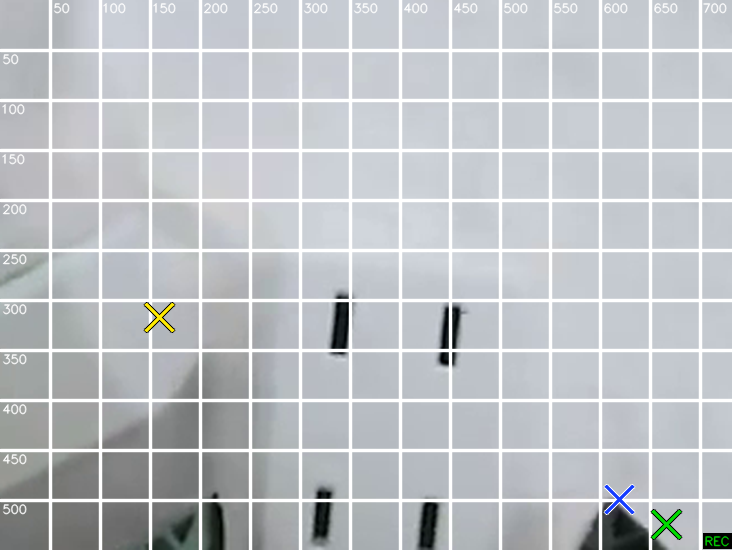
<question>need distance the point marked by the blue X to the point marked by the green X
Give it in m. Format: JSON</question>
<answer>{"result_m": 0.006}</answer>
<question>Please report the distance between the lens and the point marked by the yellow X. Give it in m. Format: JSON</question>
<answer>{"result_m": 0.113}</answer>
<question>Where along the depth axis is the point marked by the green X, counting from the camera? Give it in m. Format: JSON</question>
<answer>{"result_m": 0.123}</answer>
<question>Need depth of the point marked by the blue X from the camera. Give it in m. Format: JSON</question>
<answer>{"result_m": 0.122}</answer>
